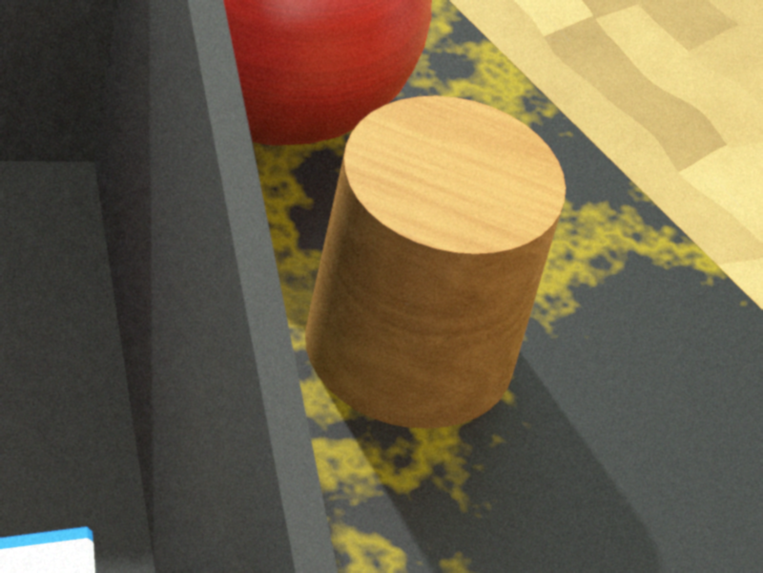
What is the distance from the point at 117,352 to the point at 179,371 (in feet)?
0.26

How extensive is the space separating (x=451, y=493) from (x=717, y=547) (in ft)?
0.21

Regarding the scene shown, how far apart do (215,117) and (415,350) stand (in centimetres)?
11.5

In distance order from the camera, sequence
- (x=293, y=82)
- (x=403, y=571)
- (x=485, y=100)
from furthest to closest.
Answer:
(x=485, y=100)
(x=293, y=82)
(x=403, y=571)

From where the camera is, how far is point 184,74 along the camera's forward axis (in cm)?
63.0

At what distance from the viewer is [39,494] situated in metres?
0.68

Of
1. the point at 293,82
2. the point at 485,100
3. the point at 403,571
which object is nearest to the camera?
the point at 403,571

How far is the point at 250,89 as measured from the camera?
736 millimetres

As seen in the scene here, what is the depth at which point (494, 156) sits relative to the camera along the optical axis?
69.8 centimetres

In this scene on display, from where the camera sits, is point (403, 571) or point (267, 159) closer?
point (403, 571)

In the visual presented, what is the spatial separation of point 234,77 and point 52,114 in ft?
0.46

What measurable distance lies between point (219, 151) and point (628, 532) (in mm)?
165

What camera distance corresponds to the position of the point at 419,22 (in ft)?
2.46

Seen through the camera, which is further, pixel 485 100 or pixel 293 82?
pixel 485 100

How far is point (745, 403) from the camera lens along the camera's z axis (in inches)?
29.16

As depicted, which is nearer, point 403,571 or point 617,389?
point 403,571

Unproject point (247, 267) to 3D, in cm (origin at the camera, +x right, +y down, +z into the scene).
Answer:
(-2.6, -0.4, 57.4)

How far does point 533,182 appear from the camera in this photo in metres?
0.69

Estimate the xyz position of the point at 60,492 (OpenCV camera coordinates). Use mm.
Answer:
(-73, 46, 680)

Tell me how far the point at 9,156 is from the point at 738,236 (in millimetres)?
1066

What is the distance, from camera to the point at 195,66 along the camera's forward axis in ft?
2.02

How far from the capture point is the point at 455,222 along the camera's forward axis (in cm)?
68.1

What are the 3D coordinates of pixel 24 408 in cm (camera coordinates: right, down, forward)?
(-8.3, 2.8, 69.6)
